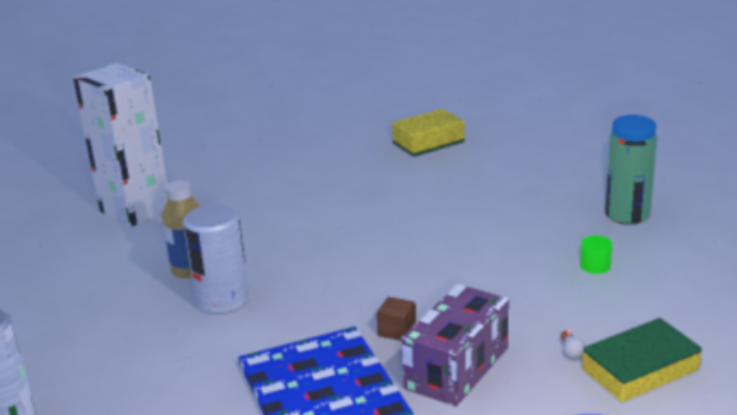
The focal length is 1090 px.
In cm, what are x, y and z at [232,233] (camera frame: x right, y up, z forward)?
(-16.0, -3.1, 131.1)

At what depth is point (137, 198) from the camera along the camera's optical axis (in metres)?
1.557

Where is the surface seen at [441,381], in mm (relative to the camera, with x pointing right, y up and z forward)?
(78, -187, 1161)

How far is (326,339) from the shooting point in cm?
127.3

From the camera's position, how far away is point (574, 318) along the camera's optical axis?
1.302 metres

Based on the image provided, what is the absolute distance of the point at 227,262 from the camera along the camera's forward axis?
1321 mm

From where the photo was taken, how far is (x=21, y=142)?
184.0cm

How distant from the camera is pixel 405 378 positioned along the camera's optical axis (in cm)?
119.0

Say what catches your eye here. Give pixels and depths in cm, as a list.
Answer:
- jar [630,169]: 145.2 cm

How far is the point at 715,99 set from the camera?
187.2 cm

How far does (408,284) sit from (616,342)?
0.302 m

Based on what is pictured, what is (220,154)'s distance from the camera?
1764 millimetres
